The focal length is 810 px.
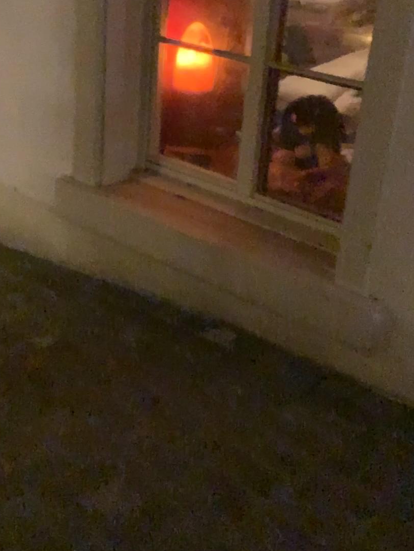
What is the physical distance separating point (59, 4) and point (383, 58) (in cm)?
129

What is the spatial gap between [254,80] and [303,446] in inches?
47.2

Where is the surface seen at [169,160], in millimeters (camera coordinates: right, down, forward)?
(-140, -432, 3050)

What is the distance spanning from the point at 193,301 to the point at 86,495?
37.2 inches

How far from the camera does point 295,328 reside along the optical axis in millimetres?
2479

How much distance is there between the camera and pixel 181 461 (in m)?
2.07

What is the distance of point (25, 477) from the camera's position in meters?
2.00

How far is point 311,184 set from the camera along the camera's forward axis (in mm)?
2708

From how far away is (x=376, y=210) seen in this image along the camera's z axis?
87.0 inches

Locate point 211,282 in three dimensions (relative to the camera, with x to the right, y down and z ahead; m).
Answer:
(0.02, 0.02, 2.65)

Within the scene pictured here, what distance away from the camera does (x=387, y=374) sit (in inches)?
91.8

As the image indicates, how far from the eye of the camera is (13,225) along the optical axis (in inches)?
131

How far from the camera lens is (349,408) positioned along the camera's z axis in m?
2.29

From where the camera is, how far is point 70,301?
2864 mm

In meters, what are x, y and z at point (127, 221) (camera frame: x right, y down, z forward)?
(-0.27, -0.19, 2.81)
